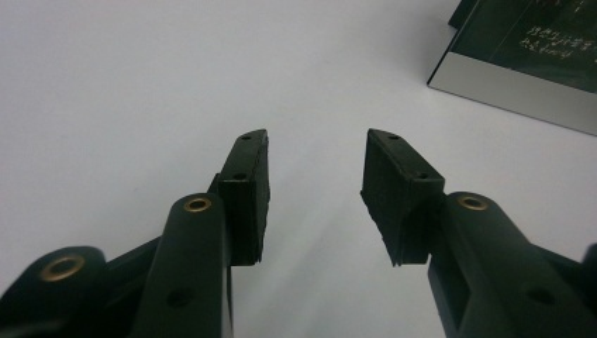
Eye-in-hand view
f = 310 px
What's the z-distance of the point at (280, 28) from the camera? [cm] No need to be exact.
25

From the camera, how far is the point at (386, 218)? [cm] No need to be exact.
9

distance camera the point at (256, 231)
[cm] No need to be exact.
8

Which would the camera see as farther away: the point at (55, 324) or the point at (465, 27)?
point at (465, 27)

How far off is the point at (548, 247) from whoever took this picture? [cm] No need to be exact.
18

